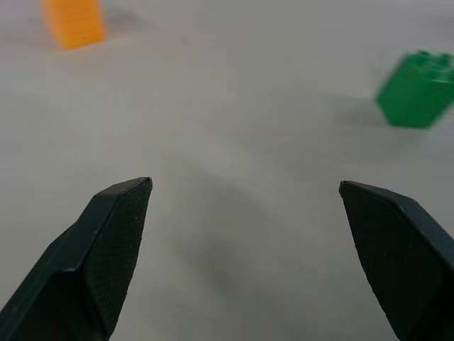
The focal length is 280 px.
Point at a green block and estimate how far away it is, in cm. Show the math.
Location: (416, 90)
Endpoints: (414, 52), (414, 128)
Apparent span = 128 - 52 = 76 px
Actual span: about 5.0 cm
Depth = focal length * actual span / apparent span = 280 * 5.0 / 76 = 18.4 cm
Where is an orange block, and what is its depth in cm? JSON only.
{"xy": [73, 23], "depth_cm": 20.4}
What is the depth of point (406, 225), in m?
0.067
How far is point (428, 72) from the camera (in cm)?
17.2
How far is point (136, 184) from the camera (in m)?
0.088
